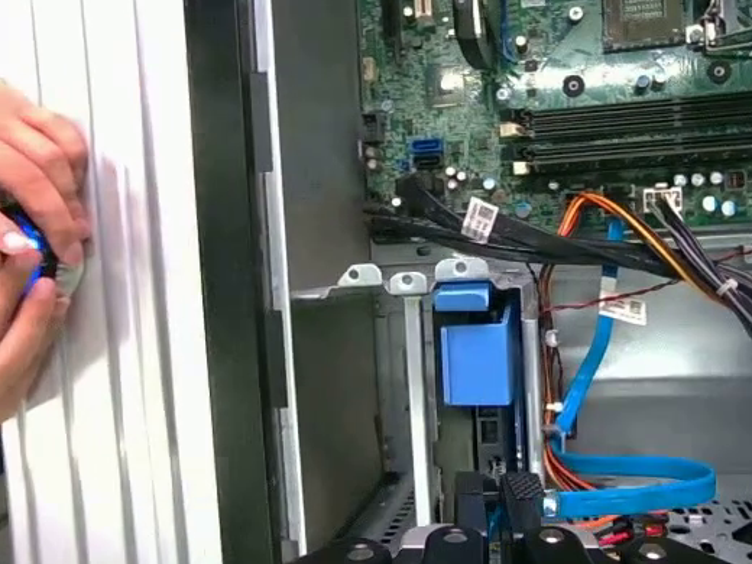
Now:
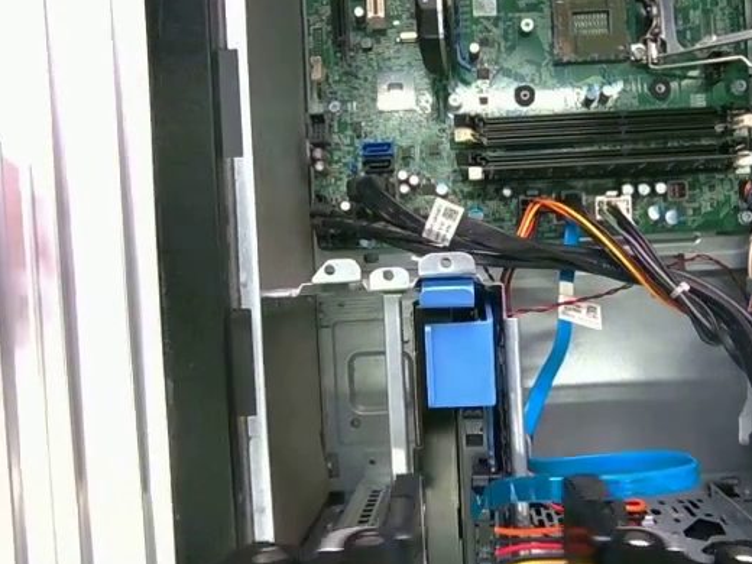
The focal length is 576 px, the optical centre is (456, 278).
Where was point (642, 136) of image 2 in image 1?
[698, 124]
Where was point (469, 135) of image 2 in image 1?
[514, 129]
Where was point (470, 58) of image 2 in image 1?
[518, 51]
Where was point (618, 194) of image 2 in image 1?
[668, 186]
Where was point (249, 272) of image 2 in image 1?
[280, 277]
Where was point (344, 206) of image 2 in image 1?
[396, 202]
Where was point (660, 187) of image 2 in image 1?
[715, 177]
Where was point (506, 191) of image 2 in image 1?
[553, 185]
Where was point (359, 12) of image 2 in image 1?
[408, 11]
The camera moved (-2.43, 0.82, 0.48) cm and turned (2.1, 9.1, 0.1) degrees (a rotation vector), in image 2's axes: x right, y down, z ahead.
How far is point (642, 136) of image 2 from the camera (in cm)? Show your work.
Same point in image 1: (698, 124)
Lens distortion: small
With the camera's turn undone = (698, 124) rotated by (-2.1, -9.1, -0.1) degrees = (594, 153)
Disparity in x = 594 - 642 = -48 px
Pixels from centre = 594 - 456 = 138 px
Depth = (focal length * move right - pixels from centre * move ahead) / disparity = (576 * (-2.43) - 138 * 0.48) / (-48) = (-1399.68 - 66.24) / (-48) = -1465.92 / (-48) = 30.5 cm
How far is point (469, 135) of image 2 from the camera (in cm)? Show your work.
Same point in image 1: (514, 129)
Lens distortion: small
With the camera's turn undone = (514, 129) rotated by (-2.1, -9.1, -0.1) degrees = (422, 152)
Disparity in x = 422 - 469 = -47 px
Pixels from centre = 422 - 456 = -34 px
Depth = (focal length * move right - pixels from centre * move ahead) / disparity = (576 * (-2.43) - (-34) * 0.48) / (-47) = (-1399.68 - (-16.32)) / (-47) = -1383.36 / (-47) = 29.4 cm
